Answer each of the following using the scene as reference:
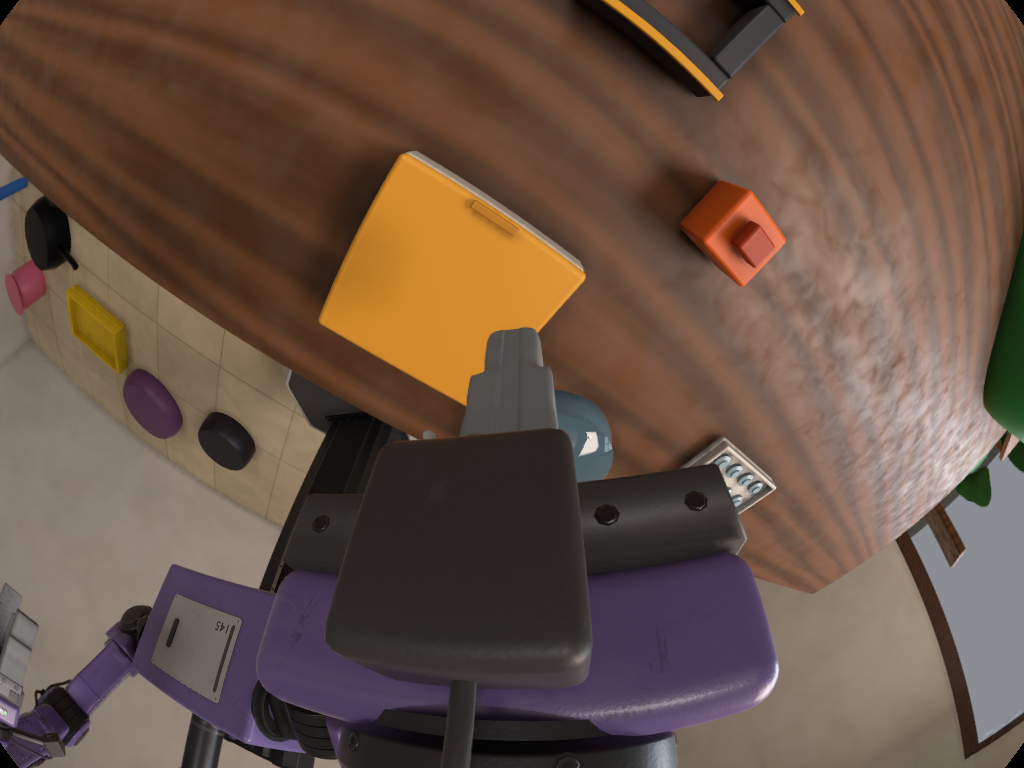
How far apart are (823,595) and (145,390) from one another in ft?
14.458

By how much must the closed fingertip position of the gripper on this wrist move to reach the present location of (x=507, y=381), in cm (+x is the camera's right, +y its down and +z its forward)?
(-0.4, 1.0, -3.6)

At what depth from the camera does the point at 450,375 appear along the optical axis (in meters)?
0.259

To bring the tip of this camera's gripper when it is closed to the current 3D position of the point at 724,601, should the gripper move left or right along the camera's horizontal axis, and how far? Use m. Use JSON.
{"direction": "right", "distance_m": 0.032}

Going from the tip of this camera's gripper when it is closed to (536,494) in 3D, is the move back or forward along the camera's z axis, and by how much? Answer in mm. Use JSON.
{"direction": "back", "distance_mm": 111}

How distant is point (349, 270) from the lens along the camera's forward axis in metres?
0.211

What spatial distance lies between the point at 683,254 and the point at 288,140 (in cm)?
27.9

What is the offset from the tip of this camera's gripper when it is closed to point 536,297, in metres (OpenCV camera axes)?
(0.013, -0.041, 0.064)

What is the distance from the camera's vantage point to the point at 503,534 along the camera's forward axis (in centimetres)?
4.3

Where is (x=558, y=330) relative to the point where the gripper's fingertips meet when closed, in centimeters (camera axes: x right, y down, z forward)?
(3.1, -2.7, 11.2)

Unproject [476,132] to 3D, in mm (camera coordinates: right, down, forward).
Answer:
(-21, -148, 188)

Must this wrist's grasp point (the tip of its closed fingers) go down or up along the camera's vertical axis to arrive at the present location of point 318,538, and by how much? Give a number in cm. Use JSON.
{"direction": "down", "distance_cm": 4.5}

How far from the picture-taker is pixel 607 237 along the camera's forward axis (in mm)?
226

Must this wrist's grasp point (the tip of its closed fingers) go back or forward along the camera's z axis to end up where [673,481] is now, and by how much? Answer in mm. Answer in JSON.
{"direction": "back", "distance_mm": 89}

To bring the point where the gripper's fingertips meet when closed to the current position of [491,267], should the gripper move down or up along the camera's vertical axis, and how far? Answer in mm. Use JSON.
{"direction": "up", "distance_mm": 56}

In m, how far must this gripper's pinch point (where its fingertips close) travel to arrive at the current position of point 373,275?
0.117

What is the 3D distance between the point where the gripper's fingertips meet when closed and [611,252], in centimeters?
12.3

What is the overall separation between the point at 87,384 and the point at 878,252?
3378mm

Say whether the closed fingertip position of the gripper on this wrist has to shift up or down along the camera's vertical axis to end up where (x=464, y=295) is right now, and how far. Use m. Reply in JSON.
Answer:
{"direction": "up", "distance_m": 0.042}

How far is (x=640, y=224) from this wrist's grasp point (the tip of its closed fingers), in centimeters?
13.7
